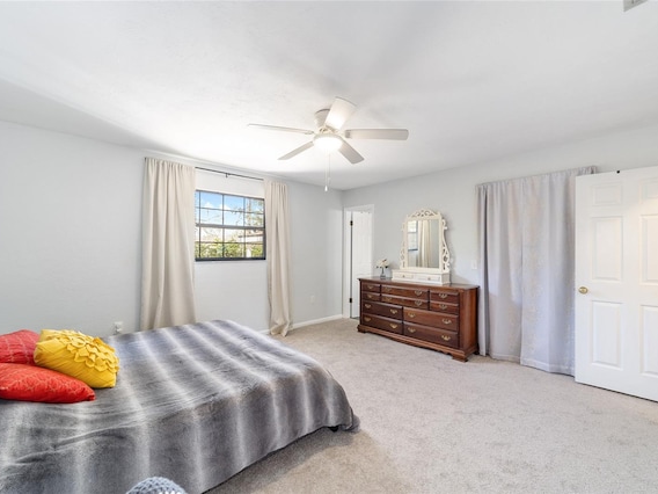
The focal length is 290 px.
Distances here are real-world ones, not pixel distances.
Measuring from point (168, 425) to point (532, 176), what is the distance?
12.7ft

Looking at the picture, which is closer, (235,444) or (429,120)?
(235,444)

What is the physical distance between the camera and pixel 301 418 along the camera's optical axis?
182cm

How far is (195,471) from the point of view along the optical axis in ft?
4.70

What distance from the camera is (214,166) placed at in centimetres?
392

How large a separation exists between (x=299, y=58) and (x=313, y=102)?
0.48 m

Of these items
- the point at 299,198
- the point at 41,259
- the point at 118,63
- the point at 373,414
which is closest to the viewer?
the point at 118,63

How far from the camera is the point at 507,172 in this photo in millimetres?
3367

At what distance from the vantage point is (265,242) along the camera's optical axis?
4.45 metres

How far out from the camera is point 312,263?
4.99 meters

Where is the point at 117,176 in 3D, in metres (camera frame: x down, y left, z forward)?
(-0.76, 2.29, 3.23)

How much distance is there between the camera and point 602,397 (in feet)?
7.91

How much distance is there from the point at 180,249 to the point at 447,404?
3311 millimetres

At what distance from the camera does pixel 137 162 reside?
11.0 ft

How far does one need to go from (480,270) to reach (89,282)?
4.44m

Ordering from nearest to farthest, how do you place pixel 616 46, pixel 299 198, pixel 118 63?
pixel 616 46 → pixel 118 63 → pixel 299 198

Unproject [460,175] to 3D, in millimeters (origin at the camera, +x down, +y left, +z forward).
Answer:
(-972, -1805, 3817)

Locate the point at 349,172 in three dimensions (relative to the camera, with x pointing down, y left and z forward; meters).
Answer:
(-1.08, -0.31, 4.13)

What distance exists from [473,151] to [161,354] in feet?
11.8

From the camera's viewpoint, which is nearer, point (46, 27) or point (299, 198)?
point (46, 27)

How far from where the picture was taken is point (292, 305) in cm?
469

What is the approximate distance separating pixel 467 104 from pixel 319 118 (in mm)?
1157

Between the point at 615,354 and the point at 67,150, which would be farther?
the point at 67,150
